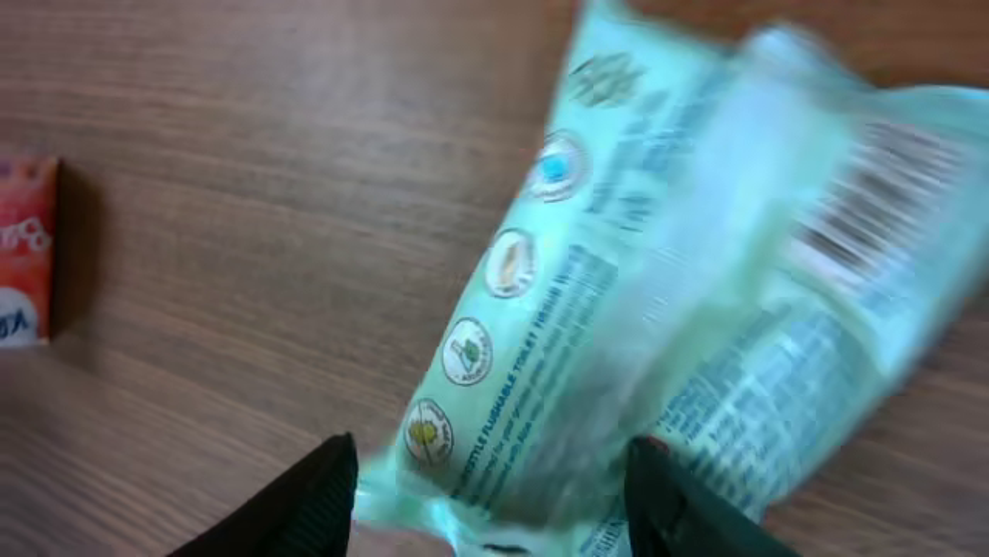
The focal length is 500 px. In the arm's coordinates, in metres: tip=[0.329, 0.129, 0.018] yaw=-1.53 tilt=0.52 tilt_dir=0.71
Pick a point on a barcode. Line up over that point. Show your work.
Barcode: pixel (867, 225)
Where the gripper would land: (493, 456)
Gap right in the image ≈ 0.062 m
Gap up in the image ≈ 0.045 m
Image right, in the arm's axes = (cos(yaw), sin(yaw)) = (cos(-1.53), sin(-1.53)) = (0.041, -0.999)
Image up, in the arm's axes = (-sin(yaw), cos(yaw)) = (0.999, 0.041)
Move = gap right × image right + gap up × image up = 0.062 × (0.041, -0.999) + 0.045 × (0.999, 0.041) = (0.047, -0.060) m
Target = tip + move = (0.329, 0.129) + (0.047, -0.060) = (0.376, 0.069) m
Length of the move = √(0.047² + (-0.060)²) = 0.076 m
Already lined up (within 0.02 m)? 0.076 ≥ 0.02, so no
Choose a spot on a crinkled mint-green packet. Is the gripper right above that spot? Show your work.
Crinkled mint-green packet: pixel (733, 265)
Where the gripper would land: (493, 456)
Gap right in the image ≈ 0.043 m
Gap up in the image ≈ 0.037 m
Image right, in the arm's axes = (cos(yaw), sin(yaw)) = (cos(-1.53), sin(-1.53)) = (0.041, -0.999)
Image up, in the arm's axes = (-sin(yaw), cos(yaw)) = (0.999, 0.041)
Move = gap right × image right + gap up × image up = 0.043 × (0.041, -0.999) + 0.037 × (0.999, 0.041) = (0.039, -0.041) m
Target = tip + move = (0.329, 0.129) + (0.039, -0.041) = (0.368, 0.088) m
Length of the move = √(0.039² + (-0.041)²) = 0.057 m
Lined up (within 0.02 m)? 0.057 ≥ 0.02, so no
